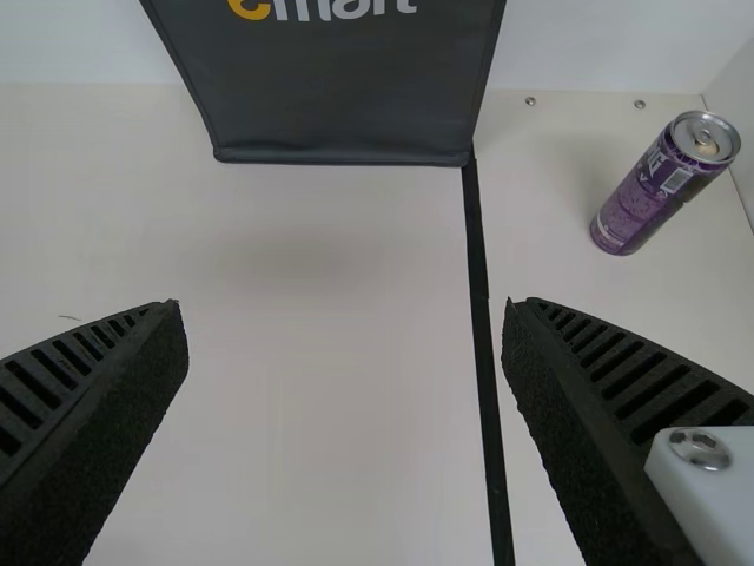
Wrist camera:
* **the can camera depth:** 42 cm
* **the can estimated length:** 16 cm
* **breadth of the can:** 5 cm
